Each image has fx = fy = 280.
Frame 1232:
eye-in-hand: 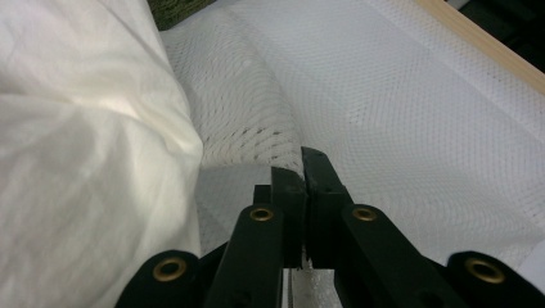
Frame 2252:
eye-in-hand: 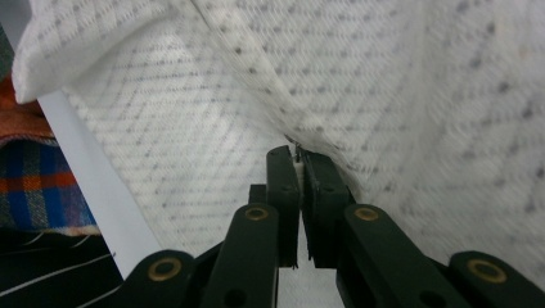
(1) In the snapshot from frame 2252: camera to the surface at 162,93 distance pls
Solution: 13.0 cm
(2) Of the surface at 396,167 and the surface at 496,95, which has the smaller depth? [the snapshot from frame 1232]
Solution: the surface at 396,167
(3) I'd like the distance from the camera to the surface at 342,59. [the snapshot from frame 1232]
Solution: 29.8 cm
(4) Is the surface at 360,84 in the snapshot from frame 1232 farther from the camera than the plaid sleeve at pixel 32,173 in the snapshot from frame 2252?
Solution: yes
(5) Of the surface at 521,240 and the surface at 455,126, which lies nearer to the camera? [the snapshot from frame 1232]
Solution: the surface at 521,240
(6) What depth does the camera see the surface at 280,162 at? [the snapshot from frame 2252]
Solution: 8.9 cm
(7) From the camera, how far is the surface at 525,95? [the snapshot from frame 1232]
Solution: 31.0 cm
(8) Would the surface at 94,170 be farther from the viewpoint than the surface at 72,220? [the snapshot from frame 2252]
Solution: no
